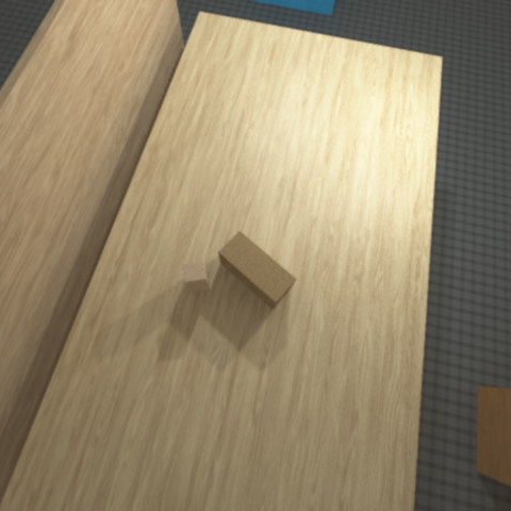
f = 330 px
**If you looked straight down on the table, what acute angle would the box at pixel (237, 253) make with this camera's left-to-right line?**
approximately 42°

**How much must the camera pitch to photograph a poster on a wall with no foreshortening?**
approximately 71°

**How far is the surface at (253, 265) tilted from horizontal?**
approximately 0°

